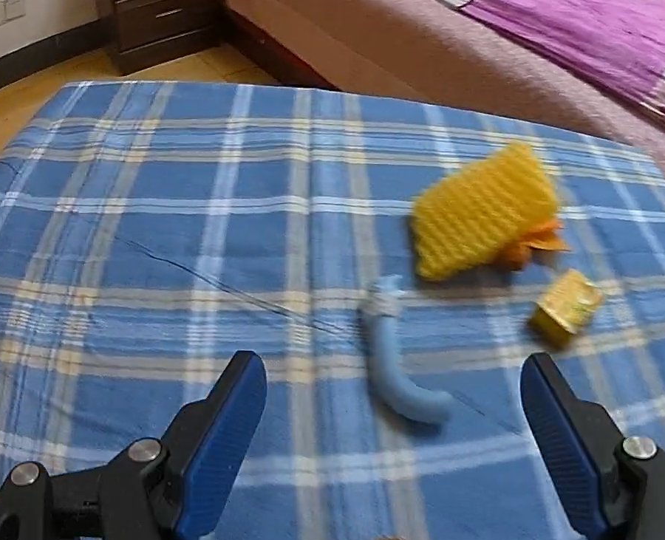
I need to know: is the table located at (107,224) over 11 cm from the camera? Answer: yes
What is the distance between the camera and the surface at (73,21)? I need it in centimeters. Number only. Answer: 137.1
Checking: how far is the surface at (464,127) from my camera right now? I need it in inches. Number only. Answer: 13.3
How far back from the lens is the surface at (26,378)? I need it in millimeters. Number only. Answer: 181
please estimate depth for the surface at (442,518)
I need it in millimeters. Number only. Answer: 162
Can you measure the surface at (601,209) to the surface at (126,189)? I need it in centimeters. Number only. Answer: 33.2
